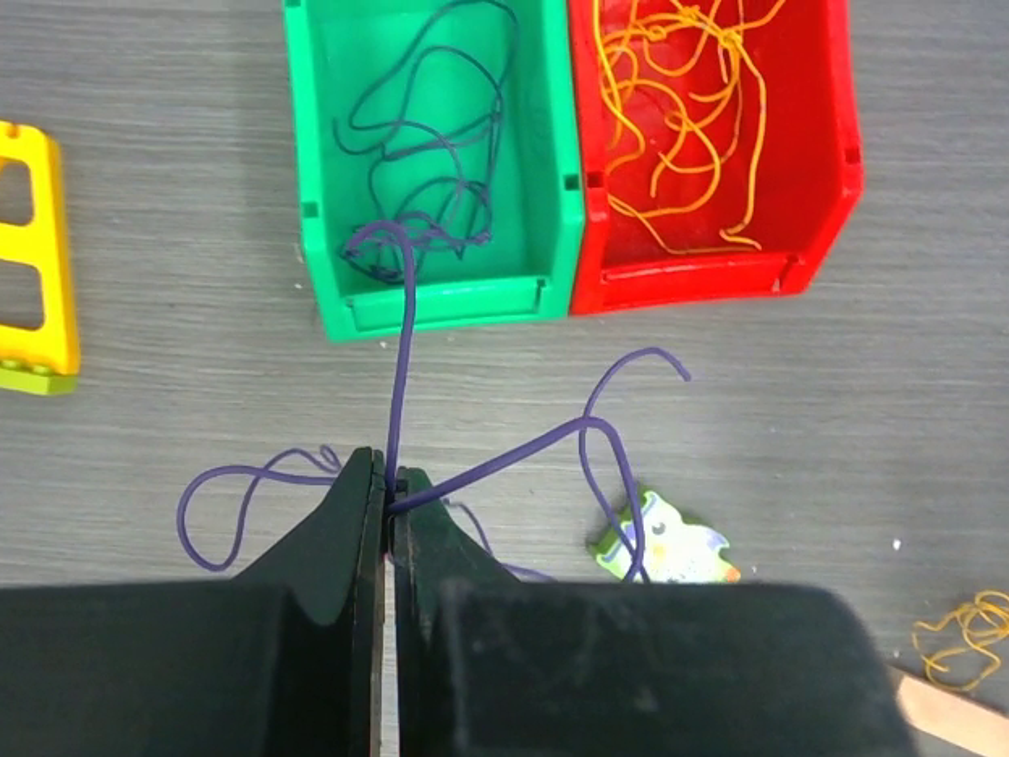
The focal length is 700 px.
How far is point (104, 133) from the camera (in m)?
0.38
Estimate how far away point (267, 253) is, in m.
0.38
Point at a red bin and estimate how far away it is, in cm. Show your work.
Pixel: (835, 146)
Edge pixels: (582, 156), (861, 153)
Size in pixels = sqrt((861 - 582)^2 + (156 - 153)^2) = 279 px
Actual size: about 12.2 cm
Depth = focal length * actual size / size in pixels = 700 * 12.2 / 279 = 30.6 cm
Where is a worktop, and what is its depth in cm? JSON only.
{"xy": [123, 421], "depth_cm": 38.3}
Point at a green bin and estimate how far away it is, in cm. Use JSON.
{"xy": [309, 162], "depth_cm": 29.8}
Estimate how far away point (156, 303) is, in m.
0.38
